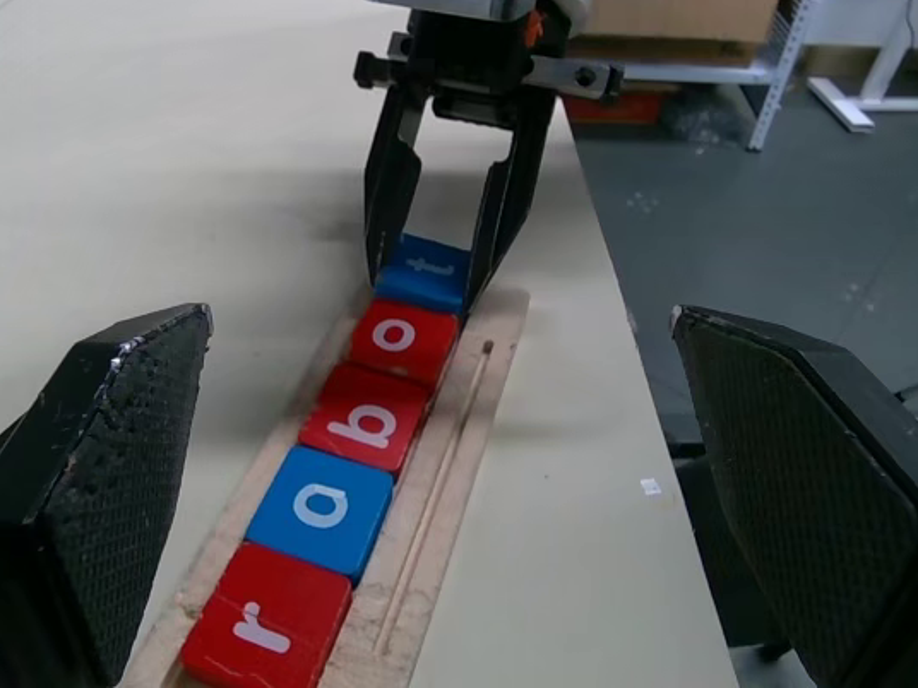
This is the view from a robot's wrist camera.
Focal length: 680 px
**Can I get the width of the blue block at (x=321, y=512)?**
Something like 1.2 in.

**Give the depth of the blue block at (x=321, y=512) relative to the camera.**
Maybe 7.0 in.

